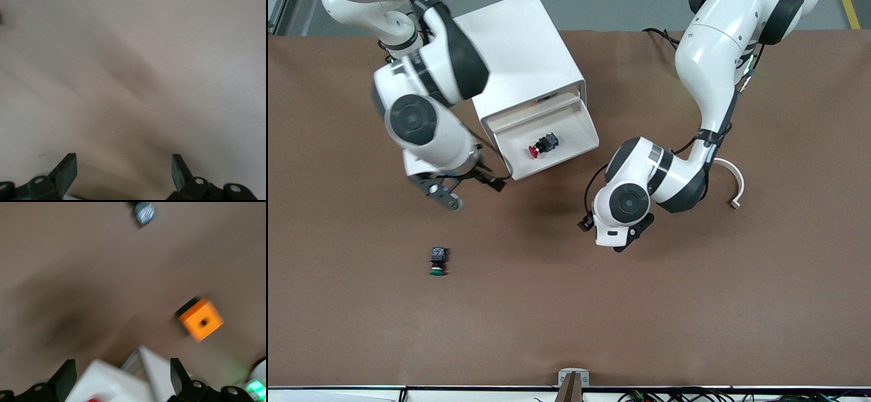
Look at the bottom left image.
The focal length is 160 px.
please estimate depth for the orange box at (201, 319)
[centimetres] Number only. 40.2
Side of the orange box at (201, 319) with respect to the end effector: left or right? right
